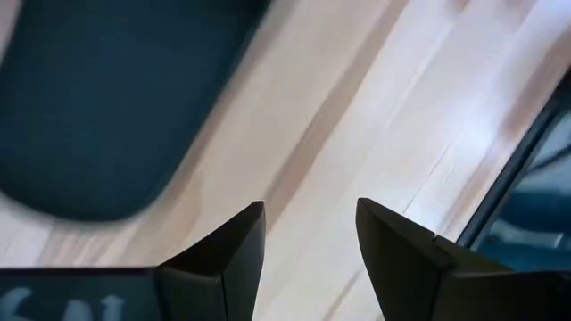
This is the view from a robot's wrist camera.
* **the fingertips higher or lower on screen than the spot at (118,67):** lower
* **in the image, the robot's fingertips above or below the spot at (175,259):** above
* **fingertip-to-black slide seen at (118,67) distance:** 11.8 centimetres
